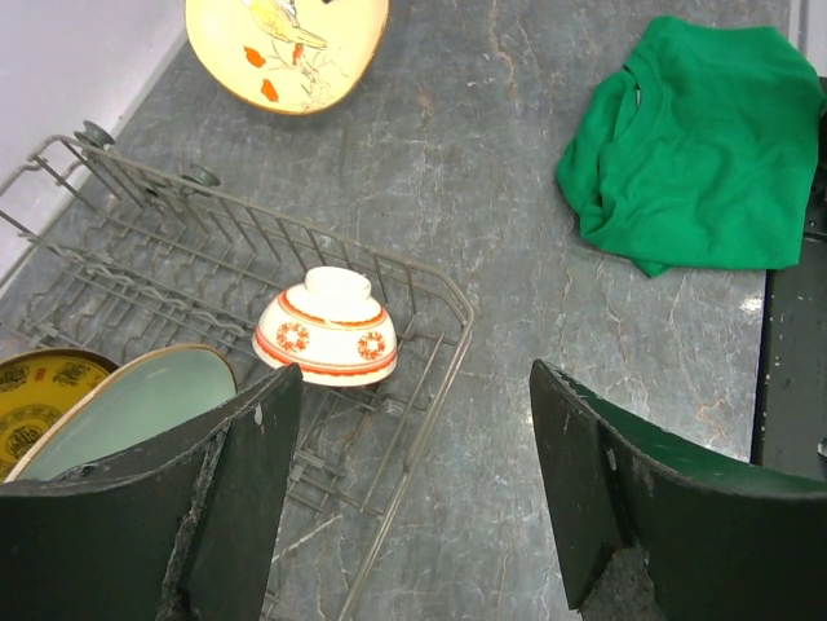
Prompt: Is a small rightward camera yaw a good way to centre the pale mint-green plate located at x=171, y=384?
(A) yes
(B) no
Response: B

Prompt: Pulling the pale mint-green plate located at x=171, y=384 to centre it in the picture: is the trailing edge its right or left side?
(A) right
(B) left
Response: B

